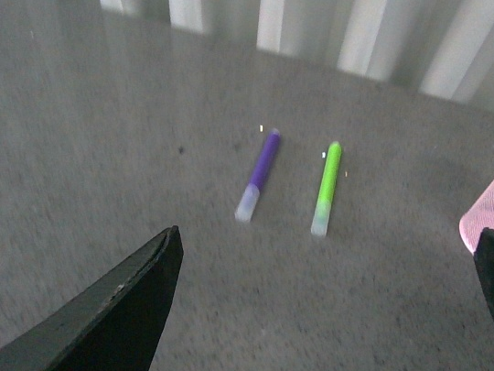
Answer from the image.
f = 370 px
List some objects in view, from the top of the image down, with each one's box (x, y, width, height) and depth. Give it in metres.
- purple marker: [235, 129, 45, 94]; 0.366 m
- green marker: [311, 141, 31, 95]; 0.397 m

